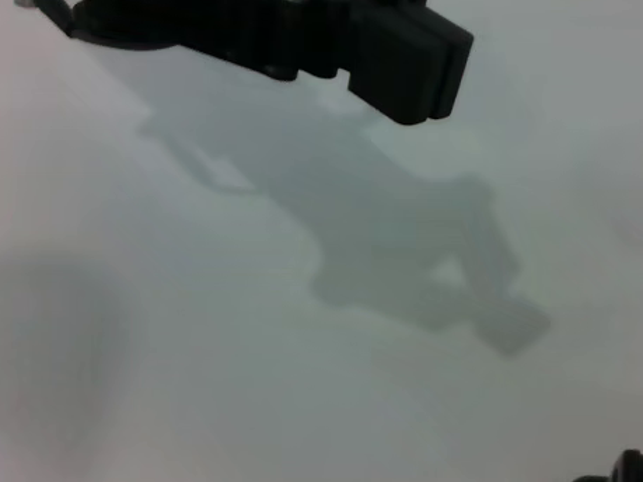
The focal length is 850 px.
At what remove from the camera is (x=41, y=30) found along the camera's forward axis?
1.297ft

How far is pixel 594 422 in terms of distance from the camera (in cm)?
28.5

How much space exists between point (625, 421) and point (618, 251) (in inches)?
2.84

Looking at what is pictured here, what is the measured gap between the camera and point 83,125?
360 mm

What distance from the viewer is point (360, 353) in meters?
0.299

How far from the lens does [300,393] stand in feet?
0.950

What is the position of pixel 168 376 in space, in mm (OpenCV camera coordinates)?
(-52, 46, 293)

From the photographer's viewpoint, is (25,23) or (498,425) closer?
(498,425)

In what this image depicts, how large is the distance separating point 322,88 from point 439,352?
0.136 meters

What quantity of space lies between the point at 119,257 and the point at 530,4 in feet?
0.751

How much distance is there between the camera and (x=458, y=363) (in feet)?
0.974

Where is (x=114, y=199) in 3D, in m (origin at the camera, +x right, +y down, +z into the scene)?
(-0.080, -0.016, 0.337)

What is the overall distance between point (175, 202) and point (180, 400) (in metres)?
0.084

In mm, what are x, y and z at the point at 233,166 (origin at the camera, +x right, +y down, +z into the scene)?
(-35, -30, 347)

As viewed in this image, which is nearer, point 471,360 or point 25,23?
point 471,360

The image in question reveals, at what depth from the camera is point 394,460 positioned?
276mm

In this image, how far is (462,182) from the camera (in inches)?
13.58

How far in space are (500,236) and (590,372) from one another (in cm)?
6.5

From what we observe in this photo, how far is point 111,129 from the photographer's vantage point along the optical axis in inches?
14.09

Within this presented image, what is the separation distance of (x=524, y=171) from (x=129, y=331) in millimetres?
170

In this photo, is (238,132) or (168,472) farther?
(238,132)
